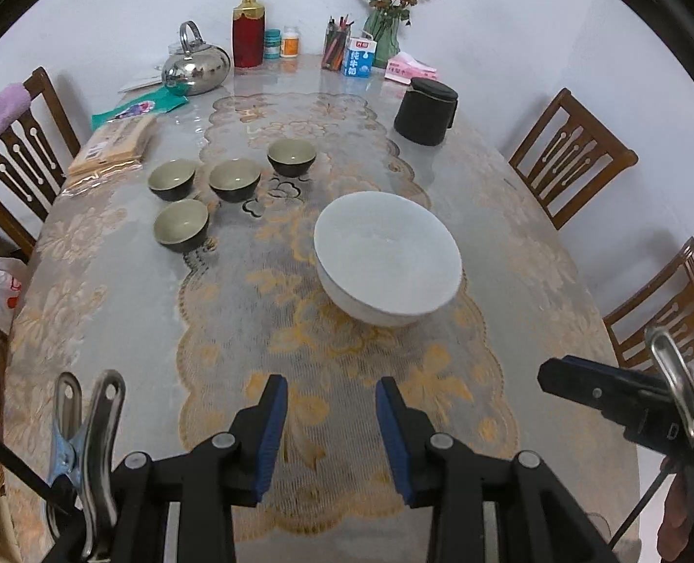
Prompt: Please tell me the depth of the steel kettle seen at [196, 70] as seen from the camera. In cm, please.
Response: 43.5 cm

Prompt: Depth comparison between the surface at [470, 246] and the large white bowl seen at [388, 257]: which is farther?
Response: The surface at [470, 246]

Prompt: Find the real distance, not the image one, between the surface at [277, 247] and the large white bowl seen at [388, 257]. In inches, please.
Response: 4.4 in

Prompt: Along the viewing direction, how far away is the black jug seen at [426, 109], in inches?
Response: 16.3 in

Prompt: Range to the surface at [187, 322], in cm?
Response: 23.7 cm

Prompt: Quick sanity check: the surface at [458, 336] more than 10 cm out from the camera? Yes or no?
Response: Yes

